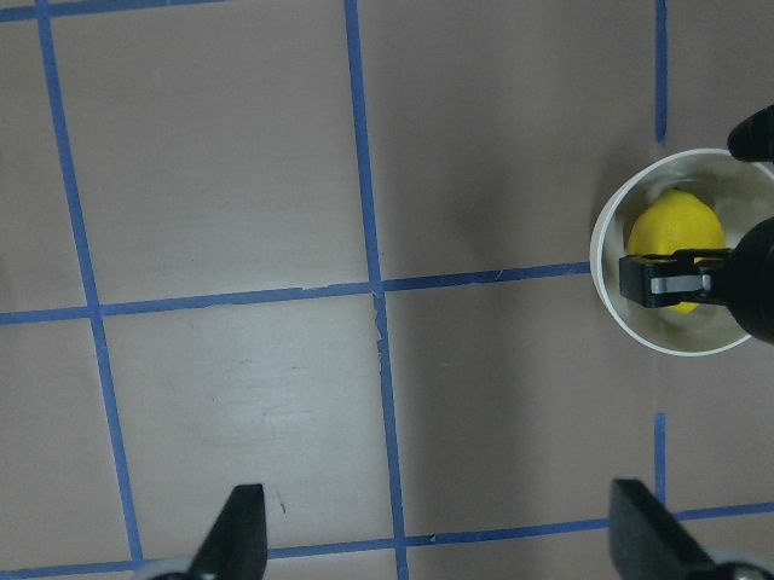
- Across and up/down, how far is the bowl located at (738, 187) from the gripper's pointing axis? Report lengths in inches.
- Move 9.7 in right and 4.2 in up.
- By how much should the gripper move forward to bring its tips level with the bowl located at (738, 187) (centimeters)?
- 27.6 cm along the approach axis.
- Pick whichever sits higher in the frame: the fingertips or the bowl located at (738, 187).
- The bowl located at (738, 187) is higher in the frame.
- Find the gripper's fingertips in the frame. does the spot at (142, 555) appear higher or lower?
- The spot at (142, 555) is lower in the frame.
